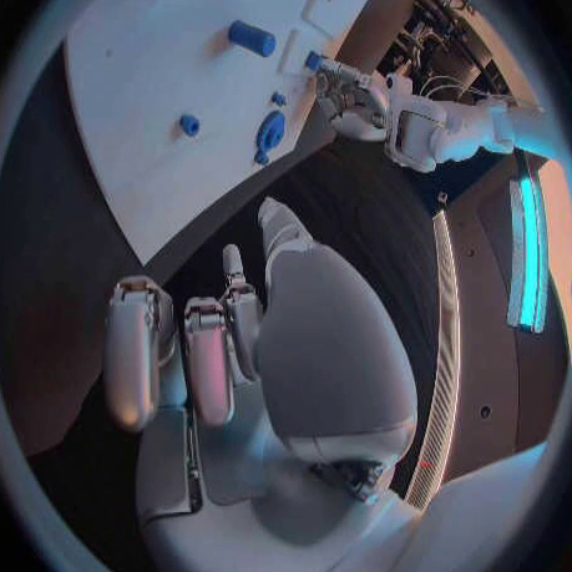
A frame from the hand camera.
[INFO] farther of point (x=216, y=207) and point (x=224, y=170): point (x=216, y=207)
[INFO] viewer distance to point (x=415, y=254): 55.0 inches
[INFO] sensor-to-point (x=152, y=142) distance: 3.6 inches
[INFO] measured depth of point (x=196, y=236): 10.6 inches
